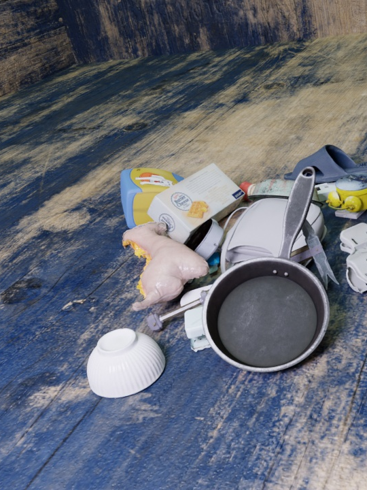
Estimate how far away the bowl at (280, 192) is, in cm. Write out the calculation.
Opposite edges: (246, 194), (324, 199)
True size across the view ≈ 16.2 cm
Apparent size = sqrt((324 - 246)^2 + (199 - 194)^2) = 78 px
Focal length ≈ 620 px
Distance = focal length * true size / apparent size = 620 * 16.2 / 78 = 128.8 cm
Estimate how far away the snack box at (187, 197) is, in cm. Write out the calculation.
Opposite edges: (154, 221), (226, 175)
True size across the view ≈ 18.2 cm
Apparent size = sqrt((226 - 154)^2 + (221 - 175)^2) = 85 px
Distance = focal length * true size / apparent size = 620 * 18.2 / 85 = 132.8 cm
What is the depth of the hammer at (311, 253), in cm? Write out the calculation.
Opposite edges: (145, 318), (332, 269)
True size across the view ≈ 31.9 cm
Apparent size = sqrt((332 - 145)^2 + (318 - 269)^2) = 193 px
Distance = focal length * true size / apparent size = 620 * 31.9 / 193 = 102.5 cm
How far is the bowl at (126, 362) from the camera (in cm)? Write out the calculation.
Opposite edges: (86, 364), (165, 364)
True size across the view ≈ 11.8 cm
Apparent size = 165 - 86 = 79 px
Distance = focal length * true size / apparent size = 620 * 11.8 / 79 = 92.6 cm
